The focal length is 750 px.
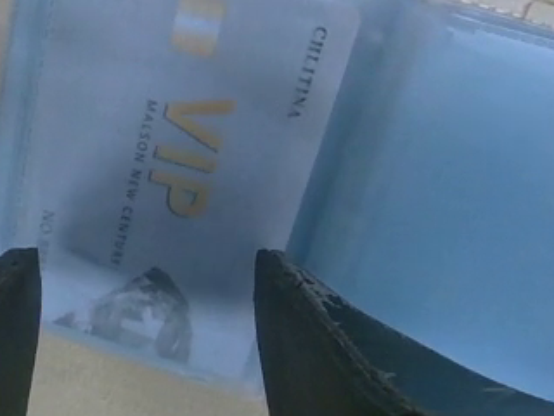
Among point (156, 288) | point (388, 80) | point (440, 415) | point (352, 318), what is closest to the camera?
point (440, 415)

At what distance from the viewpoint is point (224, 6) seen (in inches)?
5.30

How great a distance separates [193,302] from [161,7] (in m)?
0.064

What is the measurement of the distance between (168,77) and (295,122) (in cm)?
2.5

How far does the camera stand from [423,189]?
0.148 meters

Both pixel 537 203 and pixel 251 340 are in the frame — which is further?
pixel 251 340

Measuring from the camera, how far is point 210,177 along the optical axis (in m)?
0.150

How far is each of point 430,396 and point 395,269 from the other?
0.244 ft

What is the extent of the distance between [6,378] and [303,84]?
73 millimetres

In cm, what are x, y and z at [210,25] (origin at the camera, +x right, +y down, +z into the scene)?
(-1.2, -3.4, 13.6)

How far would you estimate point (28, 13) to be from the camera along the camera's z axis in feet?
0.465

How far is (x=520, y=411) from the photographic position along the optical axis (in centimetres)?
7.8

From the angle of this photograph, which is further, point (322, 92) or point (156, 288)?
point (156, 288)

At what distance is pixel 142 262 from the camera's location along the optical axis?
161mm

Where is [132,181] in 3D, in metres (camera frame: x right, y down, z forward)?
(-0.030, -0.005, 0.152)

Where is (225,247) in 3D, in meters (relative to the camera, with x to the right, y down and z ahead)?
(-0.011, 0.008, 0.158)

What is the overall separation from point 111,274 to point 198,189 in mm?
29

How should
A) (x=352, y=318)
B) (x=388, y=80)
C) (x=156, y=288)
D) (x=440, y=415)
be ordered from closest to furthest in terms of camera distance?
1. (x=440, y=415)
2. (x=352, y=318)
3. (x=388, y=80)
4. (x=156, y=288)

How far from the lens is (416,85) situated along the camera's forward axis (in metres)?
0.141

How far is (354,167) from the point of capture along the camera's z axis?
0.148 m

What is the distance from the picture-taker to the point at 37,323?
0.135 meters

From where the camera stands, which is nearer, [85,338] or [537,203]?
[537,203]

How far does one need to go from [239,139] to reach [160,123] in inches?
0.63
